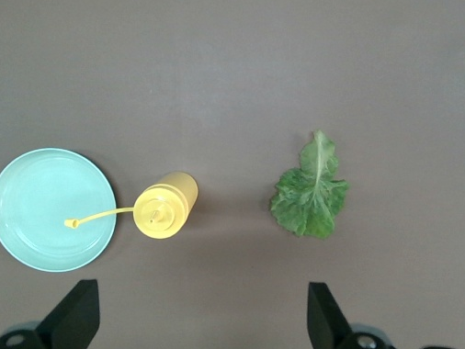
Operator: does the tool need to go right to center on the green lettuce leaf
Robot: Yes.
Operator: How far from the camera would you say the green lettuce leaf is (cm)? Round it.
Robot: 56 cm.
